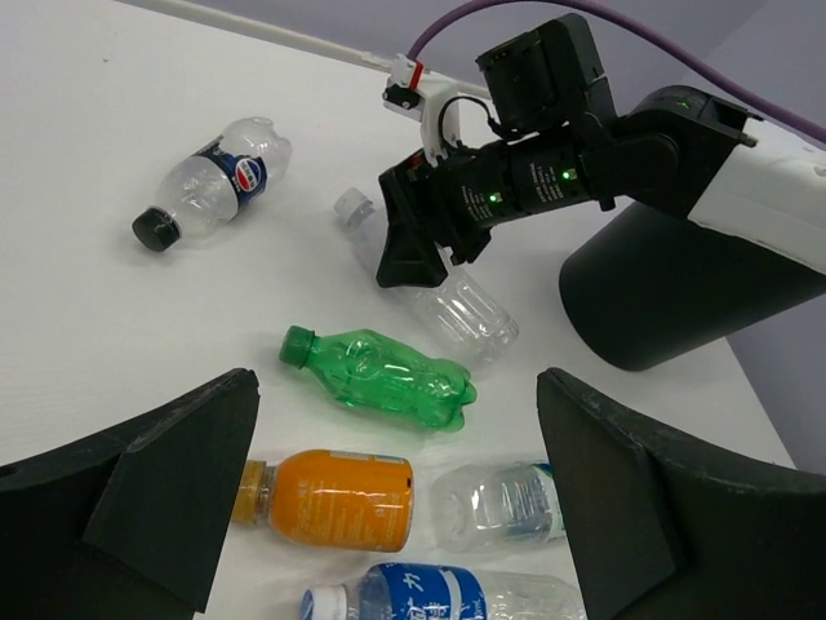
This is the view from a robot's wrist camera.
Prompt: If the camera had to face away from the bottle seen at (216, 181), which way would it rotate, left or right?
Response: right

Prompt: Which direction, left or right, do you sweep the cap seen at (156, 229) to get it farther from the gripper, as the camera sees it?
Response: left

